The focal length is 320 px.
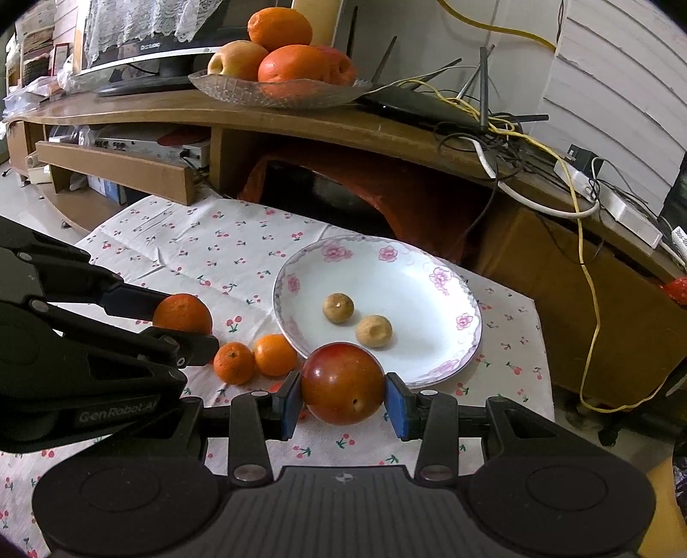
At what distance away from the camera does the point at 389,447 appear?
206 mm

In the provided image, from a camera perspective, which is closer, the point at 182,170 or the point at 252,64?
the point at 252,64

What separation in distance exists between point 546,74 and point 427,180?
40.0cm

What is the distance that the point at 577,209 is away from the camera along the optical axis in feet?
0.96

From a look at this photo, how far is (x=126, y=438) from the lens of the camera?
6.1cm

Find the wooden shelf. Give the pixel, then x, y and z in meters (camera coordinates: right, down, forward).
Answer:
[387,133], at (0.045, -0.183, 0.312)

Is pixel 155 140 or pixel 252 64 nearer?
pixel 252 64

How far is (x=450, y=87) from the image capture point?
55.6cm

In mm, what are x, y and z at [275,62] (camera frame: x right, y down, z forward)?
(-79, -266, 274)

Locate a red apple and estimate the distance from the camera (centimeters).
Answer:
[342,383], 12.8 centimeters

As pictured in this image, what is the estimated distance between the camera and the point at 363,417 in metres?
0.13

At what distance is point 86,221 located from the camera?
21.43 inches

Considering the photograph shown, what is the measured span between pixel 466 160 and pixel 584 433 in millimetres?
649

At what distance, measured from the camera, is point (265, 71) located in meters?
0.28

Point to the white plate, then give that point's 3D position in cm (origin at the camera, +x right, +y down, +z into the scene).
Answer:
(412, 262), at (7.1, -4.1, 33.1)

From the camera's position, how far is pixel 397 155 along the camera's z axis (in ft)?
1.08

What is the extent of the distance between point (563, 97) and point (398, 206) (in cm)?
46.2

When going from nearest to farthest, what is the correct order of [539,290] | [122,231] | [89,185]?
1. [122,231]
2. [539,290]
3. [89,185]

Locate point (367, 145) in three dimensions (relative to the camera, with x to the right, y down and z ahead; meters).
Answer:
(0.024, -0.172, 0.322)

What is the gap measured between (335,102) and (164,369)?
35.6 centimetres
